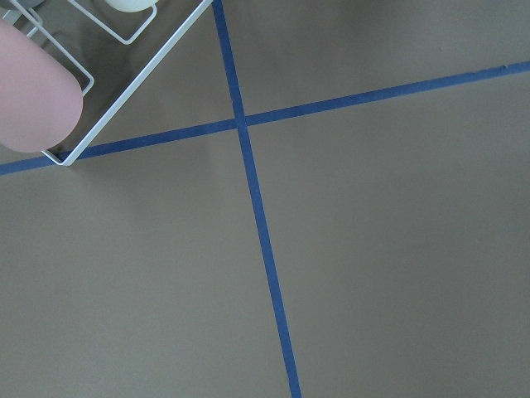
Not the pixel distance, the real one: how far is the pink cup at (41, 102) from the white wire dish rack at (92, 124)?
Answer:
9.3 cm.
